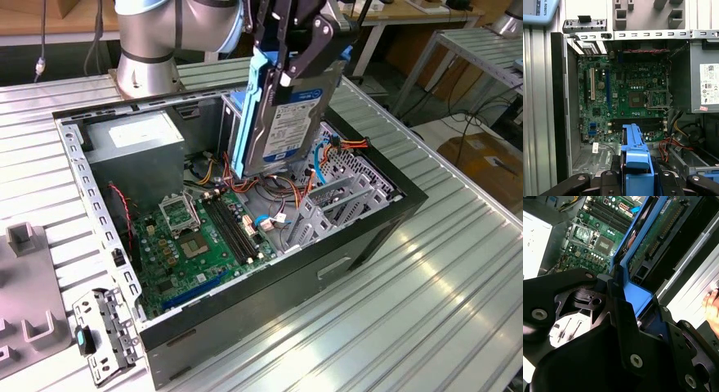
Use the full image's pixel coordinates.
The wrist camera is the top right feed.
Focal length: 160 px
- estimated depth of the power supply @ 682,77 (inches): 13.9
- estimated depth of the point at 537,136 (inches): 18.6
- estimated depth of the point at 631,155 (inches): 4.8
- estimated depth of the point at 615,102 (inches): 17.6
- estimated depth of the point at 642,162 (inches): 4.5
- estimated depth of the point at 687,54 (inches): 12.5
